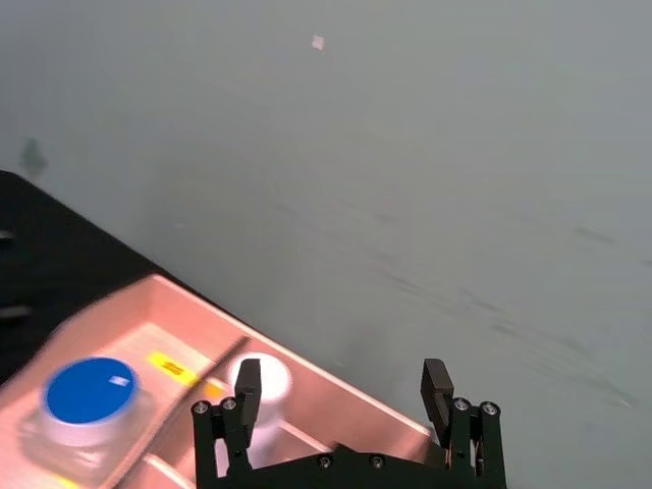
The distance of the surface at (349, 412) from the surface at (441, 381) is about 19.1 centimetres.
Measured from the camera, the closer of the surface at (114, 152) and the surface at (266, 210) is the surface at (266, 210).
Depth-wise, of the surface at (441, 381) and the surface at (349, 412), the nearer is the surface at (441, 381).
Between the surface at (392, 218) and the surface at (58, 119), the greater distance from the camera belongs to the surface at (58, 119).
